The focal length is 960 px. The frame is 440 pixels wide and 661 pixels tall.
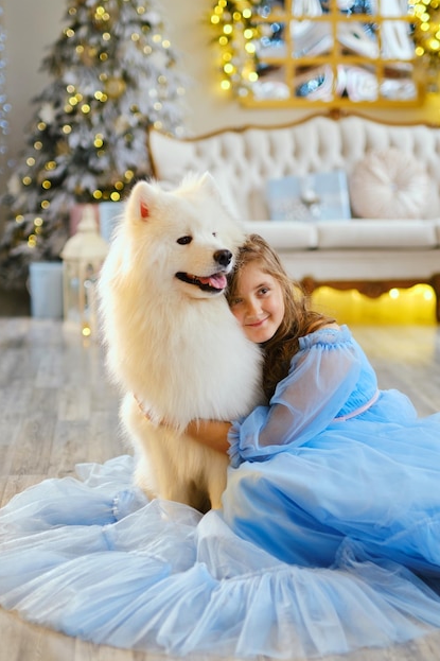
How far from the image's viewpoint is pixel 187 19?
7122 mm

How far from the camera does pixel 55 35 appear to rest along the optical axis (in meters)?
7.12

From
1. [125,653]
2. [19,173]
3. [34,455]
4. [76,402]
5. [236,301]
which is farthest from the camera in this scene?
[19,173]

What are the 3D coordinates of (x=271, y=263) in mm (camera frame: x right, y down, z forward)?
(116, -150, 2150)

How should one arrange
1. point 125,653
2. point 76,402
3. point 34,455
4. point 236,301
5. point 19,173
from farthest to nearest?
1. point 19,173
2. point 76,402
3. point 34,455
4. point 236,301
5. point 125,653

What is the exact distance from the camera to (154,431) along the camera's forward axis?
7.11 feet

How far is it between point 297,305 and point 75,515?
74 centimetres

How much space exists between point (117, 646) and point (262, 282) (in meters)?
0.84

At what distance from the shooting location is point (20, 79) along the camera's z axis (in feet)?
23.6

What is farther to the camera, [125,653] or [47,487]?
[47,487]

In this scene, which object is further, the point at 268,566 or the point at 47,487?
the point at 47,487

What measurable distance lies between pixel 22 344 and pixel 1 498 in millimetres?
2567

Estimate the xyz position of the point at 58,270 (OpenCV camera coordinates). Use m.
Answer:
(-1.03, -0.38, 6.11)

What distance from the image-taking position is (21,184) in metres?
6.47

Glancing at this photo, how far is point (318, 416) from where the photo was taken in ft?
6.85

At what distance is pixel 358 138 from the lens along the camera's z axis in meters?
6.27

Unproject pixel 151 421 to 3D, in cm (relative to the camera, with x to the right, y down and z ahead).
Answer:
(-15, 20, 216)

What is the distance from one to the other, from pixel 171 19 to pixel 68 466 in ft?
16.4

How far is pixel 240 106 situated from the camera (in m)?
7.32

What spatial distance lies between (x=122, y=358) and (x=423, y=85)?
5.82 metres

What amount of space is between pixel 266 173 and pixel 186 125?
111cm

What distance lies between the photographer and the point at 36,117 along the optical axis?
645cm

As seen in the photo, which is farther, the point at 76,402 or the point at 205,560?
the point at 76,402
